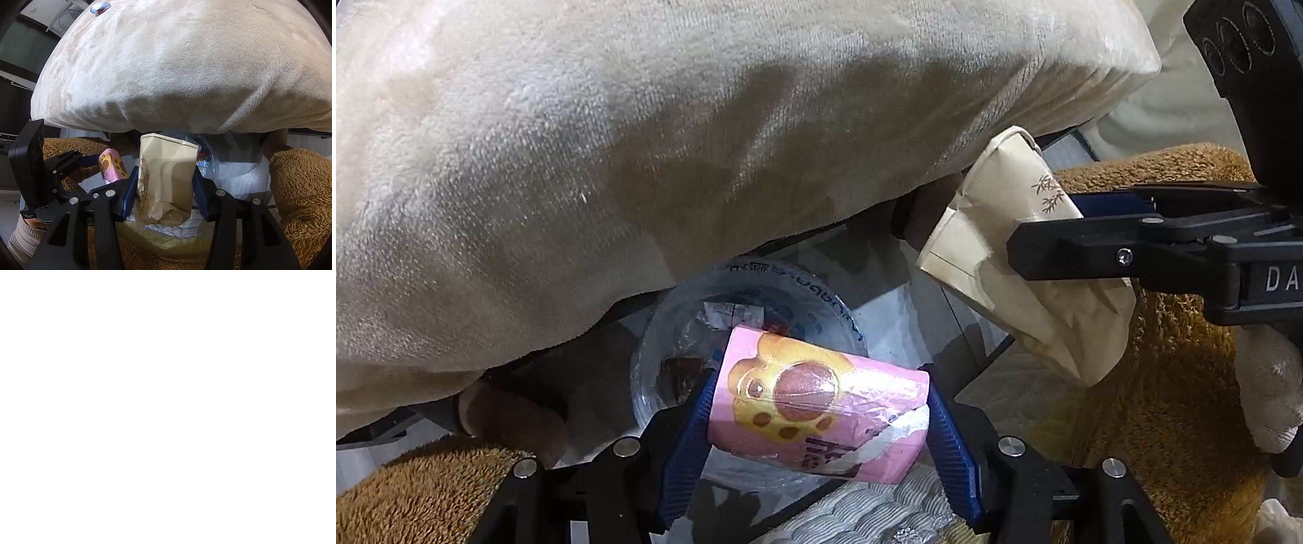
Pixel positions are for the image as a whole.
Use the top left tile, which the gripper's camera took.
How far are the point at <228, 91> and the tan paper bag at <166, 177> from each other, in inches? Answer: 3.7 inches
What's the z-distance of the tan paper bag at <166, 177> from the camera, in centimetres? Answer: 10.0 centimetres
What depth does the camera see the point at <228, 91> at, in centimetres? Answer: 10.1 centimetres
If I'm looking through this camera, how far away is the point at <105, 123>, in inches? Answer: 9.0 inches
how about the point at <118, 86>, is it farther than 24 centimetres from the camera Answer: no
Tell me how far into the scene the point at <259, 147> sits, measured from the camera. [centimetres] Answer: 42.6 centimetres
